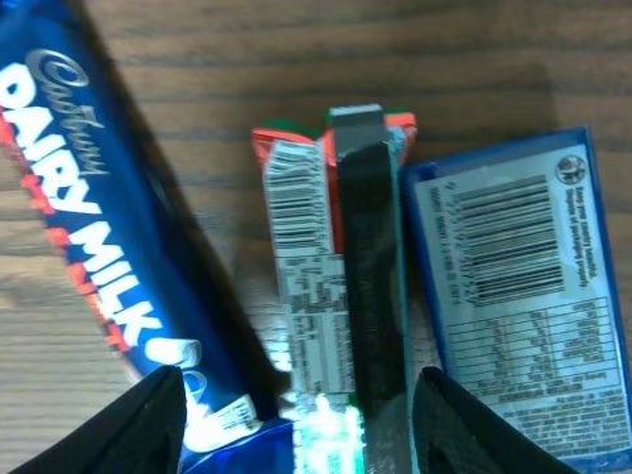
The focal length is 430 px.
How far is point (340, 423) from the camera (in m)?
0.10
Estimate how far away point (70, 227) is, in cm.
10.4
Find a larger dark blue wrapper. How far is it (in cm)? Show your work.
Position in the image: (16, 44)
Edges: (60, 248), (162, 185)
Apparent size = √((162 − 60)² + (248 − 185)²) = 120 px
True size ≈ 3.0 cm
Depth = focal length × true size / apparent size = 430 × 3.0 / 120 = 10.8 cm
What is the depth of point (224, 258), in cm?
12.3
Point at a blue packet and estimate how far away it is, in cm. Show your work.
Position in the image: (504, 202)
Edges: (434, 325), (616, 296)
Apparent size = √((616 − 434)² + (325 − 296)²) = 184 px
True size ≈ 3.8 cm
Depth = focal length × true size / apparent size = 430 × 3.8 / 184 = 8.9 cm
